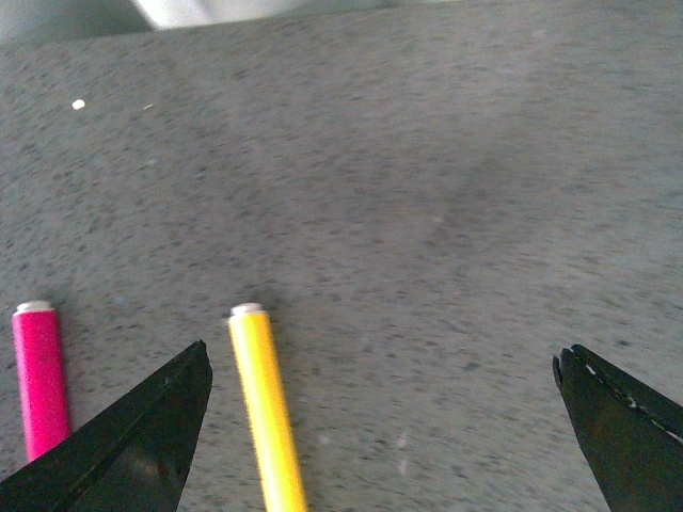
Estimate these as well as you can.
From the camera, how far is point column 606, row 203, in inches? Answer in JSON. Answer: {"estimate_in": 7.7}
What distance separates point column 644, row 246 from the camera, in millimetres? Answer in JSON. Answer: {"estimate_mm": 191}
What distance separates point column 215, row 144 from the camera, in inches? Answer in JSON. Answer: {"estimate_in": 8.7}
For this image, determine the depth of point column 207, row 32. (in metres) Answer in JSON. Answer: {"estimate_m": 0.236}
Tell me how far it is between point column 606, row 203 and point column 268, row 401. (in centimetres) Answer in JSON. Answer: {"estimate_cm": 17.9}
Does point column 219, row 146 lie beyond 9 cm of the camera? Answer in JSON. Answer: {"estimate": true}
